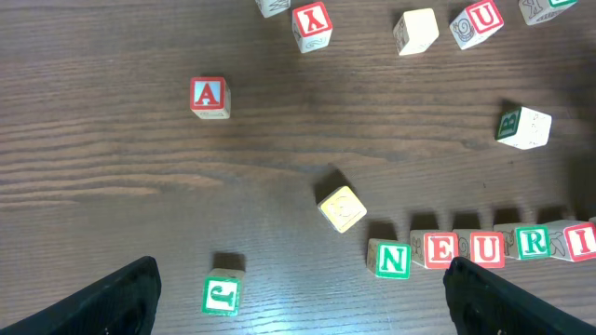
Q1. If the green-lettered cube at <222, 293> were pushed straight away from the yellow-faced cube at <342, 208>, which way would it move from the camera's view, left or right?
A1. left

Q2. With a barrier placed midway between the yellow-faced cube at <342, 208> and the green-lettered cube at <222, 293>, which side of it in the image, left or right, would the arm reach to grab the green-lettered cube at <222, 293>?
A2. left

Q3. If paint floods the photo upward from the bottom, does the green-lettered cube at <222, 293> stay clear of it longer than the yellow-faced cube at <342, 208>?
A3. no

